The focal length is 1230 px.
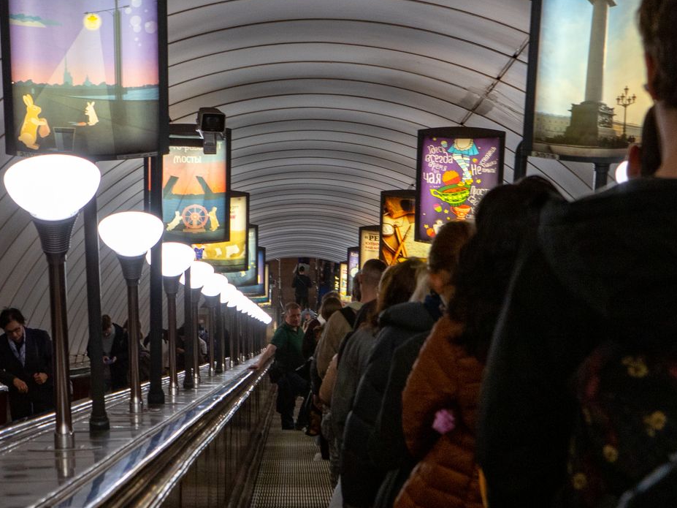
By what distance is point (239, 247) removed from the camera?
26744 mm

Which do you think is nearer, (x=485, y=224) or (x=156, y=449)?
(x=485, y=224)

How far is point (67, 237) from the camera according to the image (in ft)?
19.9

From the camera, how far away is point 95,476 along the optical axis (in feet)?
15.3

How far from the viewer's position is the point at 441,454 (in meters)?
3.94

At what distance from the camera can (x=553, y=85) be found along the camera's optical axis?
34.0ft

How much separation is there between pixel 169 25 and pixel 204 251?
191 inches

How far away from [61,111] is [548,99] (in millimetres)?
4010

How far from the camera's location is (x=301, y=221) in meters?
52.1

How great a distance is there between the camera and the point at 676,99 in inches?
86.2

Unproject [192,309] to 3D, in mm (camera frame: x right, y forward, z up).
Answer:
(-2087, 17517, -794)

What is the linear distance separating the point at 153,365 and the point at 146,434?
603 cm

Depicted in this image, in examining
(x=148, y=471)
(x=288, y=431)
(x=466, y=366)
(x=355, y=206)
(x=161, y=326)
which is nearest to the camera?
(x=466, y=366)

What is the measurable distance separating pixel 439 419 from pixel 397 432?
17.9 inches

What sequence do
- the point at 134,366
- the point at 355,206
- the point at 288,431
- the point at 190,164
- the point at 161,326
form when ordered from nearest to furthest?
1. the point at 134,366
2. the point at 161,326
3. the point at 190,164
4. the point at 288,431
5. the point at 355,206

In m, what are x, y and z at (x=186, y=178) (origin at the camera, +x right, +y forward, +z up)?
(-2.43, 19.66, 1.20)

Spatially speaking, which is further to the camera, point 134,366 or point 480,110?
point 480,110

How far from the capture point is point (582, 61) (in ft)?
34.0

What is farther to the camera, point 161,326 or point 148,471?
point 161,326

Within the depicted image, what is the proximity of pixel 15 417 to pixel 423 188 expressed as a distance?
319 inches

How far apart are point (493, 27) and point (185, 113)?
9.61m

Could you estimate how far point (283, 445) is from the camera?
20.2m

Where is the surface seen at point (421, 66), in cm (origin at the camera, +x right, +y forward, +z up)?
(165, 2471, 373)
